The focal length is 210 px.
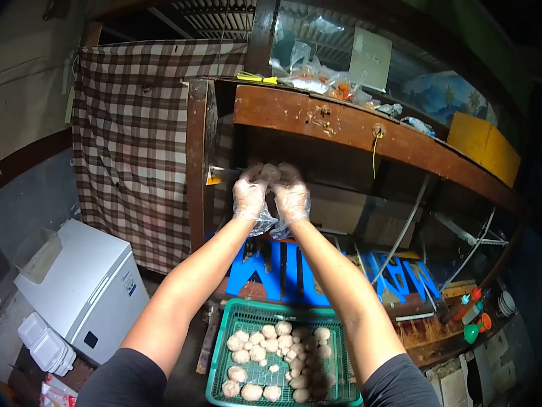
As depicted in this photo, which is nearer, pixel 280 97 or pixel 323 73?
pixel 280 97

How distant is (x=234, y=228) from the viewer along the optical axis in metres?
0.392

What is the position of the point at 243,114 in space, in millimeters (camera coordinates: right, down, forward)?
(-44, -144, 314)

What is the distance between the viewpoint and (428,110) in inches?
66.65

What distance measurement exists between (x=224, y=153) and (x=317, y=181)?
1.156ft

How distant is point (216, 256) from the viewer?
1.122 ft

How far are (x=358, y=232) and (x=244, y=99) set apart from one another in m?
0.727

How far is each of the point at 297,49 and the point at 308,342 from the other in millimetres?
805

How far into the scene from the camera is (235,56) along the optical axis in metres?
0.574

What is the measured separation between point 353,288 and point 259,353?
34.8cm

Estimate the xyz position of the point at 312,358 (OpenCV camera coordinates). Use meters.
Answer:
(0.122, 0.439, 0.467)

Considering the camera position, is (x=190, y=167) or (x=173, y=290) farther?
(x=190, y=167)

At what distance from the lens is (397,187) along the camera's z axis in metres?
0.718

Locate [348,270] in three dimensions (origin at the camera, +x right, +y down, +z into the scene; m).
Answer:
(0.131, 0.113, 0.324)

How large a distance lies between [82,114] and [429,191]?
63.60 inches

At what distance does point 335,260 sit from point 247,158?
47.0 centimetres

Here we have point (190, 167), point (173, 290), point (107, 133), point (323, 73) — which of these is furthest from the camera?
point (107, 133)

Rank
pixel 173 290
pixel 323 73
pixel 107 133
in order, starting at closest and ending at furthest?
pixel 173 290
pixel 323 73
pixel 107 133

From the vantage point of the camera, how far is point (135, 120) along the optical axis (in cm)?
65.8

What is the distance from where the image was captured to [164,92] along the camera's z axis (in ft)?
2.013

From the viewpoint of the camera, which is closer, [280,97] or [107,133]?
[280,97]

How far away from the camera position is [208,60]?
573 mm

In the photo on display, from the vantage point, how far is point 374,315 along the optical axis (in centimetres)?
25.7
